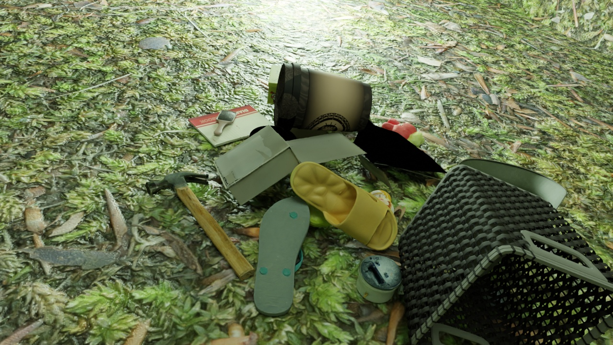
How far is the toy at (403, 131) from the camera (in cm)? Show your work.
Edges: (384, 122), (422, 143)
Real span ≈ 13.3 cm
Span in the image = sqrt((422 - 384)^2 + (143 - 122)^2) = 43 px
Focal length ≈ 440 px
Distance from the camera = focal length * real span / span in the image = 440 * 13.3 / 43 = 136.1 cm
